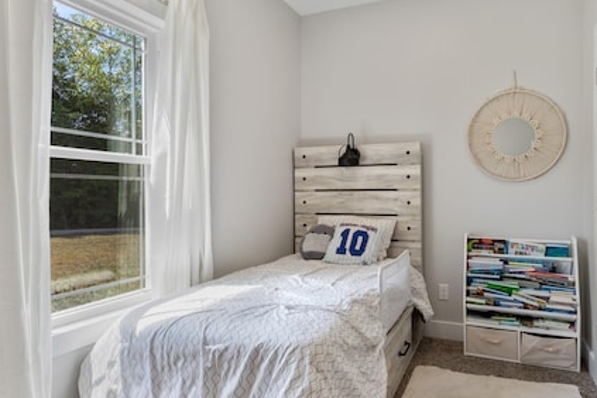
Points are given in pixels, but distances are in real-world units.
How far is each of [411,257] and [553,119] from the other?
55.5 inches

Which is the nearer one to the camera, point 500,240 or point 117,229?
point 117,229

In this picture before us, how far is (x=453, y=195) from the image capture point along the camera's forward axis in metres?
3.03

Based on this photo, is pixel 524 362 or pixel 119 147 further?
pixel 524 362

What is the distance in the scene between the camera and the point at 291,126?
3458 millimetres

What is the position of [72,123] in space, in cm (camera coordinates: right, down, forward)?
(-99, -33, 183)

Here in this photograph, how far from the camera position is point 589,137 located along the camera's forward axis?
2.38 meters

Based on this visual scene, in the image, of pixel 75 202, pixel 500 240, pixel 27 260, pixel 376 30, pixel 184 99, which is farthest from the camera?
pixel 376 30

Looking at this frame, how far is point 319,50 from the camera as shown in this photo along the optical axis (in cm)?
354

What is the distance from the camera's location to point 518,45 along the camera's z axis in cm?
284

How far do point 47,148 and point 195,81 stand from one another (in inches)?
36.2

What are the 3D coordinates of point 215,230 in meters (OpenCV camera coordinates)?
(-0.52, 0.20, 2.57)

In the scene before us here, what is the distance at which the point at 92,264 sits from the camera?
74.7 inches

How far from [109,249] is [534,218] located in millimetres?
2750

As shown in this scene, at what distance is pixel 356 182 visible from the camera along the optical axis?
10.5 ft

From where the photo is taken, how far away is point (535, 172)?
2757 millimetres

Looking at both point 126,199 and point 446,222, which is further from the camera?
point 446,222

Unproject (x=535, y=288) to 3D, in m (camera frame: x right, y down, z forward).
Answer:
(1.58, 0.60, 2.54)

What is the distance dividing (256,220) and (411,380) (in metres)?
1.50

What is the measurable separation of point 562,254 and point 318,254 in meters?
1.66

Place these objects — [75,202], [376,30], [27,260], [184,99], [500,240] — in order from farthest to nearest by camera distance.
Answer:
[376,30], [500,240], [184,99], [75,202], [27,260]

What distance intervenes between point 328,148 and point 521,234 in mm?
1624

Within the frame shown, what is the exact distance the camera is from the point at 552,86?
2731 mm
